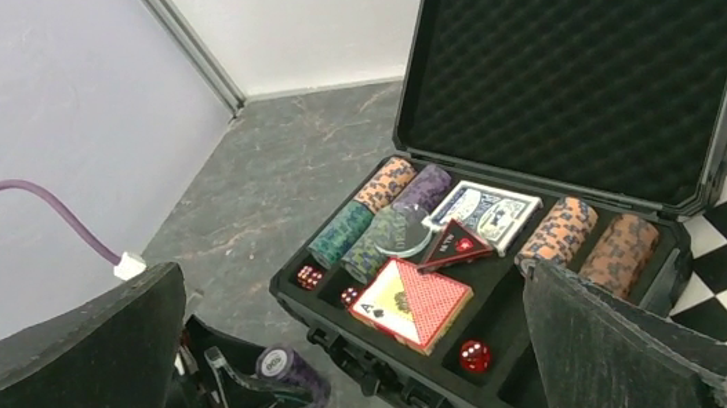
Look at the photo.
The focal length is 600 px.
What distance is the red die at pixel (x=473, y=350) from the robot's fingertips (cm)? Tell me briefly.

Roughly 32.9 centimeters.

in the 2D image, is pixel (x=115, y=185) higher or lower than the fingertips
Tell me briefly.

In the 2D image, pixel (x=115, y=185) appears higher than the fingertips.

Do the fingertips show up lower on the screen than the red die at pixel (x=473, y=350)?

No.

